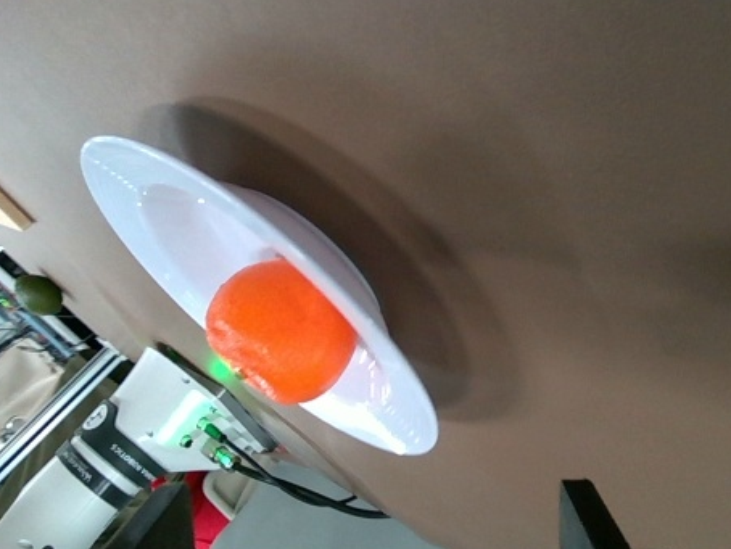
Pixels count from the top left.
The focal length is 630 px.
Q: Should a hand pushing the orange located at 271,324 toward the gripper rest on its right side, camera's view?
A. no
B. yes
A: A
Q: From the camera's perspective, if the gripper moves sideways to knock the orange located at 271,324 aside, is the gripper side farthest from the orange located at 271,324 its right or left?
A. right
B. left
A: A
